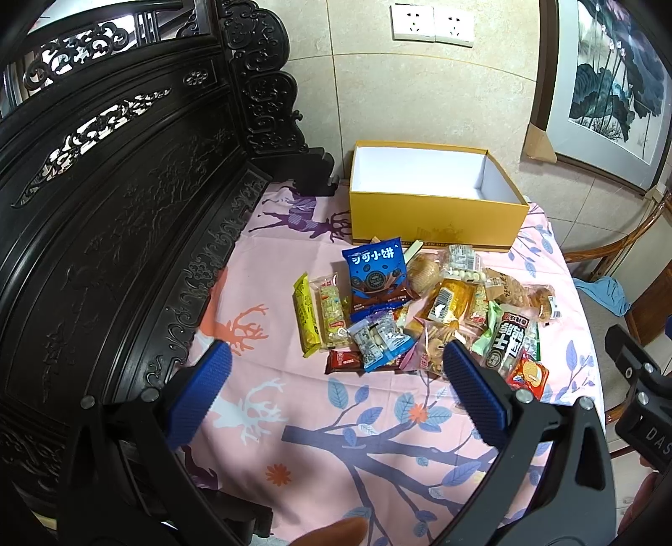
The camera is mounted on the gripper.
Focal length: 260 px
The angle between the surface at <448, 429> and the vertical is 90 deg.
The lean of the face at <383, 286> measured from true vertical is 74 deg.
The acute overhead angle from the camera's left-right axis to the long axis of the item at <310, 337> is 77 deg.
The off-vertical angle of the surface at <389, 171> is 0 deg.
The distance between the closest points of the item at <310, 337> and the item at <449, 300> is 0.148 m.
